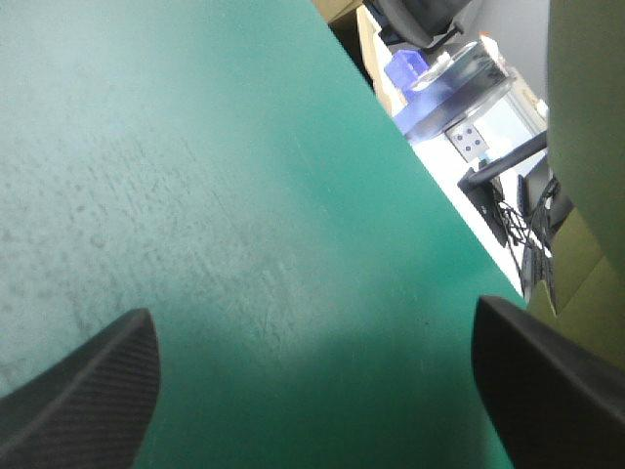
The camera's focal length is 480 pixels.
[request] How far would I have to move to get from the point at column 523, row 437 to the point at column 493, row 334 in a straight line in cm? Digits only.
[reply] 2.0
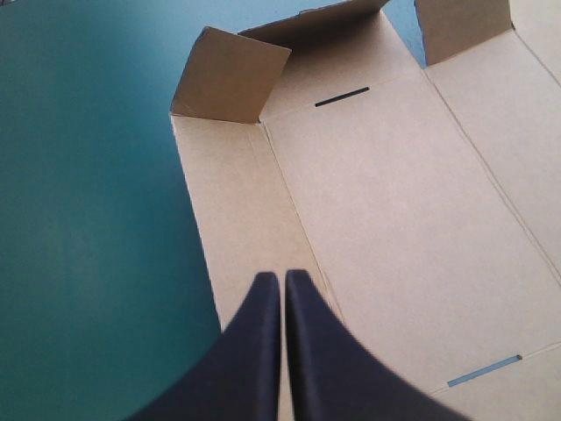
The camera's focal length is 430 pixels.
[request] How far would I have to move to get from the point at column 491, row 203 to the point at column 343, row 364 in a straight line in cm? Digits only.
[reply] 35.9
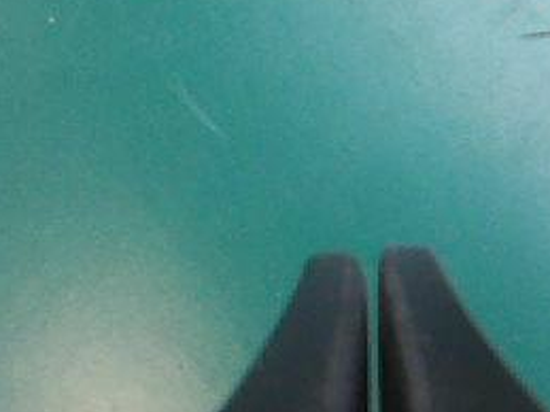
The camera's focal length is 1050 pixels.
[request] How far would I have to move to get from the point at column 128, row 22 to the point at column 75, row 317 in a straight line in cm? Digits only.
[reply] 7.4
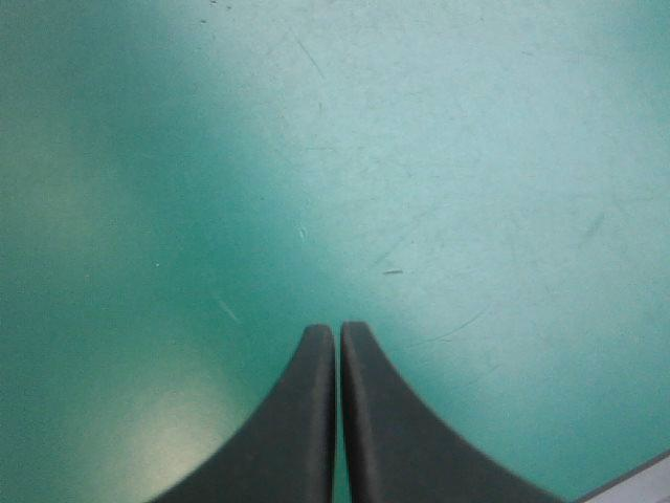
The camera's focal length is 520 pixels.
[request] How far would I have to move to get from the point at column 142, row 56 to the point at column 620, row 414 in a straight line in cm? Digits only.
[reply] 31.3
